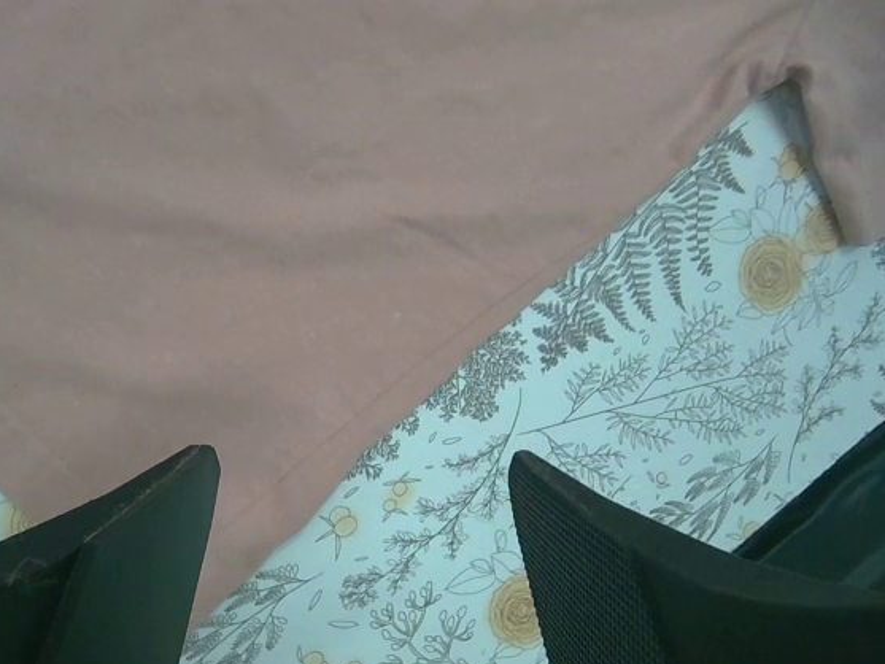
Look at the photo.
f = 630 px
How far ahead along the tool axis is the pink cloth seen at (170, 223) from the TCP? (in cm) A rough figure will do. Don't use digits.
thirteen centimetres
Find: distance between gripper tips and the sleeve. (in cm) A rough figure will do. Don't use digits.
thirty-five centimetres
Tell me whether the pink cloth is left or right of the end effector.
left
